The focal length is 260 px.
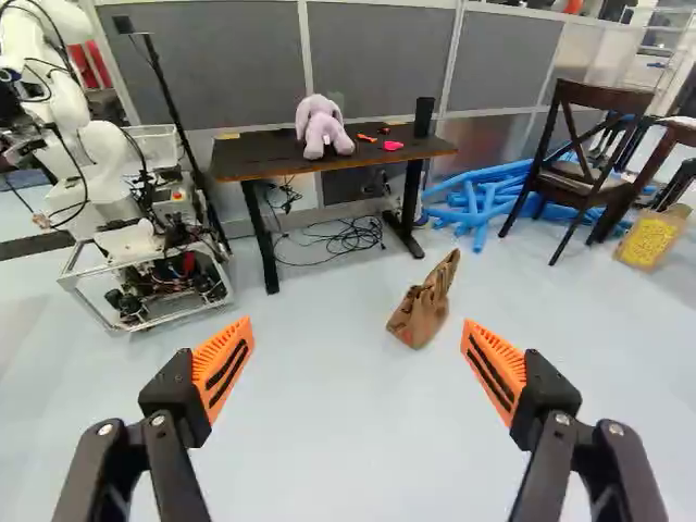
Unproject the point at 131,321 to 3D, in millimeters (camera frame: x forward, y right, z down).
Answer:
(1132, -1001, 216)

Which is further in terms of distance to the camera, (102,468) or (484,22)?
(484,22)

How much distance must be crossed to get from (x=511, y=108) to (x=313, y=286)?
185.5cm

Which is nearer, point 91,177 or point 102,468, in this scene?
point 102,468

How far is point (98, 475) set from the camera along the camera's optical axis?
8.4 cm

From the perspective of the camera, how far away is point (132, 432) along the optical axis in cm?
10.4

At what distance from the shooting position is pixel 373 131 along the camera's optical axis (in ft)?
4.514

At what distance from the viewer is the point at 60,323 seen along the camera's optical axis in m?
1.218

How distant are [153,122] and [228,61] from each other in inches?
18.73

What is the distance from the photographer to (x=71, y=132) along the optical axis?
2.347 ft

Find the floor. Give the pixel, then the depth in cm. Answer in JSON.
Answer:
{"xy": [326, 435], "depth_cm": 87.8}

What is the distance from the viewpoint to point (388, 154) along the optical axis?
1.113 metres

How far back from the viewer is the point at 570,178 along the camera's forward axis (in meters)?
1.358

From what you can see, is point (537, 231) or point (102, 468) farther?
point (537, 231)

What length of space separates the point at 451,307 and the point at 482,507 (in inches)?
30.43

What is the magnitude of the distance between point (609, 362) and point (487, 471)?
2.496 ft

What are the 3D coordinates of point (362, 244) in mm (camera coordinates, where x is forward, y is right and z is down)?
(1722, 34, -187)

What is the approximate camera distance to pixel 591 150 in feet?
7.797
